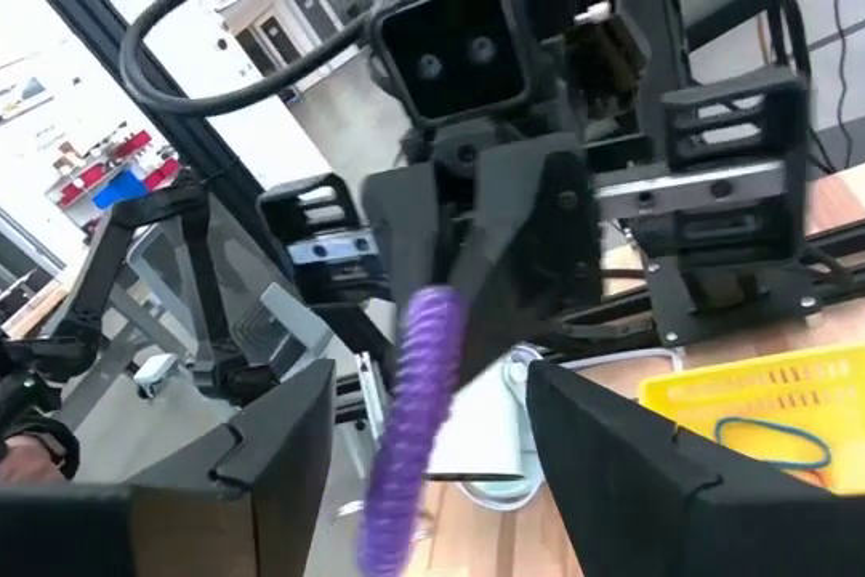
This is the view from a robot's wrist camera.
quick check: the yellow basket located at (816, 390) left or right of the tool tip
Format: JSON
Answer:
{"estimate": "right"}
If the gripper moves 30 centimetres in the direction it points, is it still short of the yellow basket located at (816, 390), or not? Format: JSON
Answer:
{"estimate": false}
